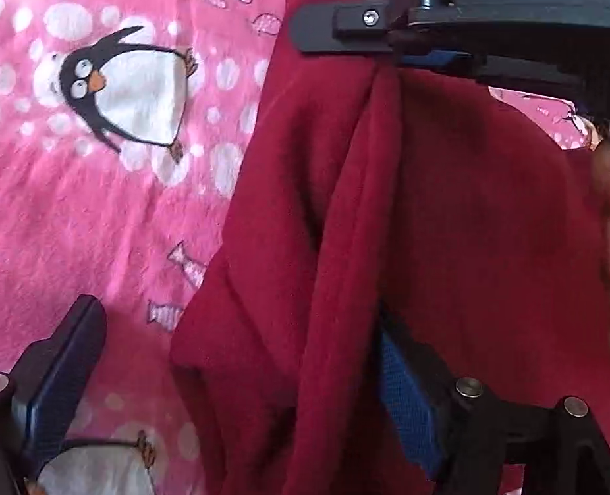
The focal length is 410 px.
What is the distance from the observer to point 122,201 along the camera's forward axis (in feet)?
0.403

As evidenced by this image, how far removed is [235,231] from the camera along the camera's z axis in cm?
12.1

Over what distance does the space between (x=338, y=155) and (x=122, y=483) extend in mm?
116

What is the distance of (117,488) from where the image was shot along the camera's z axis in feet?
0.304

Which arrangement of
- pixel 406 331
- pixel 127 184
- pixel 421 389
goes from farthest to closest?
pixel 127 184 > pixel 406 331 > pixel 421 389

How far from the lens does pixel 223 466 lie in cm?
11.5

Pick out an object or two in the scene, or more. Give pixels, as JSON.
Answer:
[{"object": "dark red fleece garment", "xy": [465, 235]}]

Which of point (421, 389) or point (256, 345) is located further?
point (256, 345)

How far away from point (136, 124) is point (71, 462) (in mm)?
114

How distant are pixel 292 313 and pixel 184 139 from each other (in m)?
0.077

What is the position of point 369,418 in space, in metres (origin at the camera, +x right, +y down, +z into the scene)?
(0.020, 0.050, 0.110)

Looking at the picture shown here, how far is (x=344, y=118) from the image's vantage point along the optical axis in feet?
0.385

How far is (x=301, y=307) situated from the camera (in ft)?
0.361

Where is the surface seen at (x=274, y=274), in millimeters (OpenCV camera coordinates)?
(-8, 7, 112)

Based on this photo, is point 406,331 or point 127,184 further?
point 127,184

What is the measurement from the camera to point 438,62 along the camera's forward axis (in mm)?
129

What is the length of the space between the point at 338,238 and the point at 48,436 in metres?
0.084

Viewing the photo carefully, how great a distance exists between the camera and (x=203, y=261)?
0.139 meters
